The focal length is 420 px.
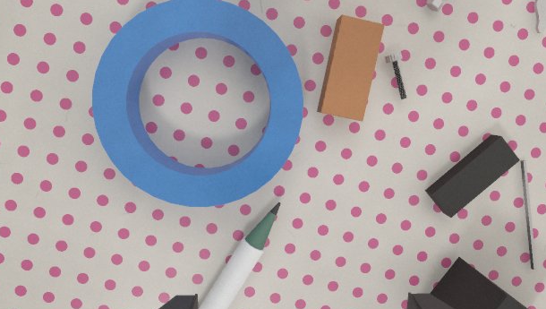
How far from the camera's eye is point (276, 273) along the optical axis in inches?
10.24

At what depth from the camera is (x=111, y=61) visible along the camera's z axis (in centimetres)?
21.6

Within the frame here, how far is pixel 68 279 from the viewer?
0.256 meters

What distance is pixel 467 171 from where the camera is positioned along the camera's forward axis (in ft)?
0.801

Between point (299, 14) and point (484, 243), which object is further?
point (484, 243)

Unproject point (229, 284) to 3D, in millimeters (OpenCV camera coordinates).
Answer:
(-25, 75, 245)

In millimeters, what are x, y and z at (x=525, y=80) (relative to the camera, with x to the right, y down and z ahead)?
(155, -46, 249)

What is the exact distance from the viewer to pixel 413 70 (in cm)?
24.6

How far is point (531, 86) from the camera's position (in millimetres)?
250

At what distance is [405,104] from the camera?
0.248m

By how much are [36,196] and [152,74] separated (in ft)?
0.324

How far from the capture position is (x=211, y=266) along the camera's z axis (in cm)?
25.8

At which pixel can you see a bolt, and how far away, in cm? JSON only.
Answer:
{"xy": [397, 74], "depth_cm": 23.9}

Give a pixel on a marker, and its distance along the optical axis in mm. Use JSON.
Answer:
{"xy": [234, 274], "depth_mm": 244}

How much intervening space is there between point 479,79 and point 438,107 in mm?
31

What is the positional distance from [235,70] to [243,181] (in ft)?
0.216

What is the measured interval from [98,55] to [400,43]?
17.6cm

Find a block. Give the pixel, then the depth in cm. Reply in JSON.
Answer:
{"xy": [350, 67], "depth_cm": 22.8}
